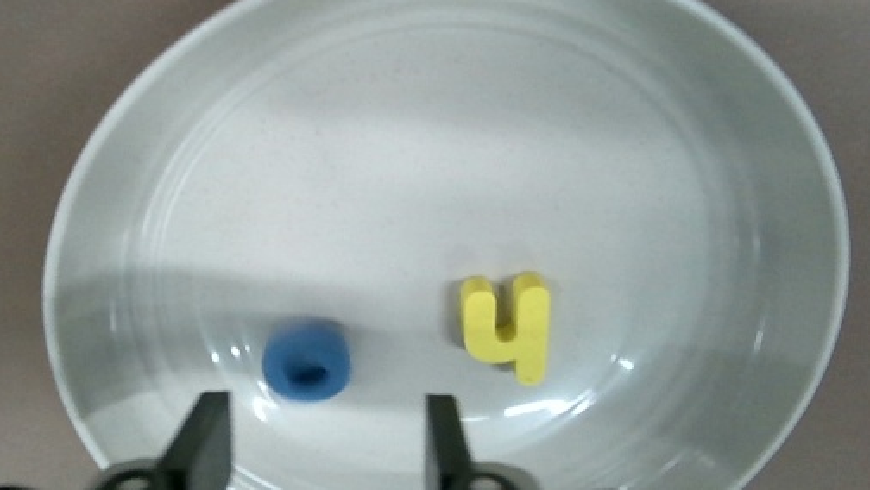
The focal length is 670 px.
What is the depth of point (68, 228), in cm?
15.1
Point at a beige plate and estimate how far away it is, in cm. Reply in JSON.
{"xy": [389, 66], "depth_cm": 15.8}
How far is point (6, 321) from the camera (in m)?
0.19
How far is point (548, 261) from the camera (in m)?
0.18
